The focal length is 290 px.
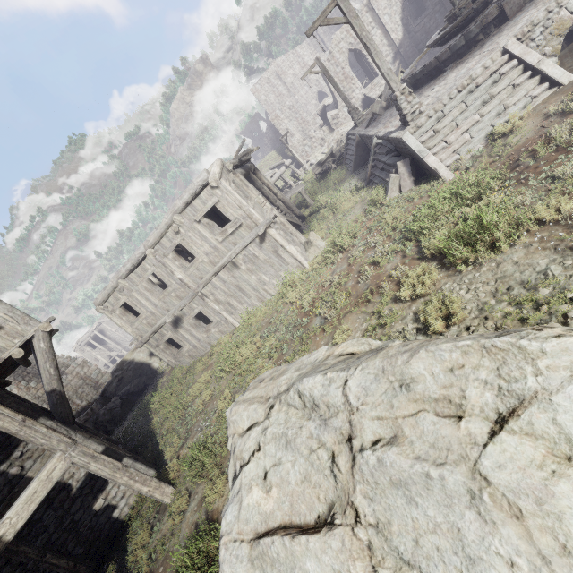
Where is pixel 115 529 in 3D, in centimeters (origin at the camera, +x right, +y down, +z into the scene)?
(-532, 758, 894)

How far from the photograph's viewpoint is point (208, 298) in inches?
532

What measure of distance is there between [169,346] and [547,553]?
15640 mm

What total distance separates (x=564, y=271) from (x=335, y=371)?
4.16 metres

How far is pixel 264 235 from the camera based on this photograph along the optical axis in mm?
11969

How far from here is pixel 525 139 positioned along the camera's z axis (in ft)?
25.1

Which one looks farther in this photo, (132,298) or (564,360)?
(132,298)

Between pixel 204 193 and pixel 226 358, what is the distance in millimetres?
6565

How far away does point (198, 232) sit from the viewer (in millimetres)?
12062

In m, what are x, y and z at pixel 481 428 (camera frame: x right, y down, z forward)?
(1.47, 1.07, 2.17)

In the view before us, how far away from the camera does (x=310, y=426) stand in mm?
3523

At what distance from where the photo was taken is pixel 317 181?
24266 mm

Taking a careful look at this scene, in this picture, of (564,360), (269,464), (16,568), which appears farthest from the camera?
(16,568)

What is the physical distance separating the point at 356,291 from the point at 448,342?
236 inches

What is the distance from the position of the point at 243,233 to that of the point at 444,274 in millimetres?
7993

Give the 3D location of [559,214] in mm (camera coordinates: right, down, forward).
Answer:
(5014, -1326, 5270)

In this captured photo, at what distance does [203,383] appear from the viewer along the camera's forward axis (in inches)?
469

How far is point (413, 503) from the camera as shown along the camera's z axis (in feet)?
7.45

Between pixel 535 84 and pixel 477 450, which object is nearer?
pixel 477 450

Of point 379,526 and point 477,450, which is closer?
point 477,450

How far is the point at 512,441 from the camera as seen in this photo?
202 cm

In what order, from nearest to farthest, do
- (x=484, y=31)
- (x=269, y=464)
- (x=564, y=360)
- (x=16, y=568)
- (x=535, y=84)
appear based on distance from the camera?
(x=564, y=360), (x=269, y=464), (x=16, y=568), (x=535, y=84), (x=484, y=31)

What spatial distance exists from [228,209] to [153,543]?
10606 mm
